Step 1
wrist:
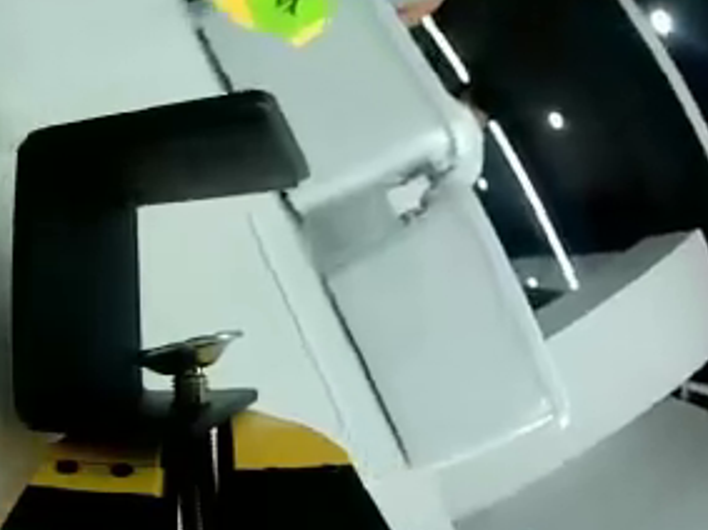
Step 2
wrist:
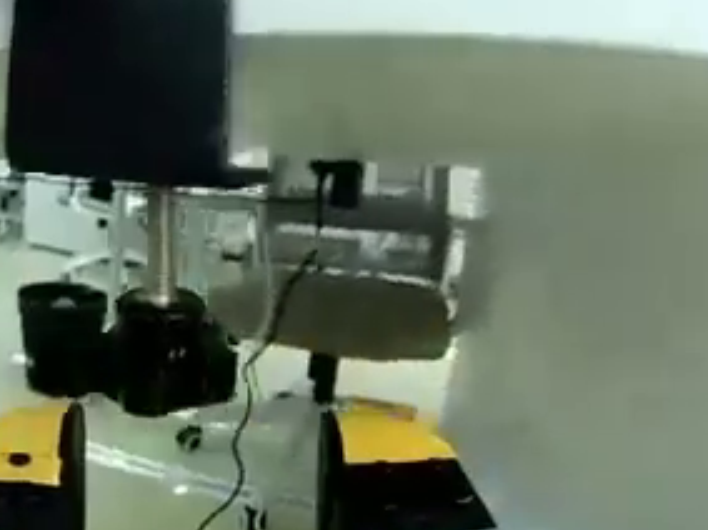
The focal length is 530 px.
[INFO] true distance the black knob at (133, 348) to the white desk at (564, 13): 0.11m
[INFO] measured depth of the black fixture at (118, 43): 0.08m
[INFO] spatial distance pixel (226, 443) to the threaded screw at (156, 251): 1.19m
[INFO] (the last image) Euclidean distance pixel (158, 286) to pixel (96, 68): 0.05m
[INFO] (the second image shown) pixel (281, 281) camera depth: 0.77m
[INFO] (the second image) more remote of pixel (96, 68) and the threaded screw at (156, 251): The threaded screw at (156, 251)
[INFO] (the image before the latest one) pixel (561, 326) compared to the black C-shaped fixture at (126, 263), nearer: The black C-shaped fixture at (126, 263)
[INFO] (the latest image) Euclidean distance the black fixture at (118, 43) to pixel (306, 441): 1.22m
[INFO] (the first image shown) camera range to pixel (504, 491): 2.72m
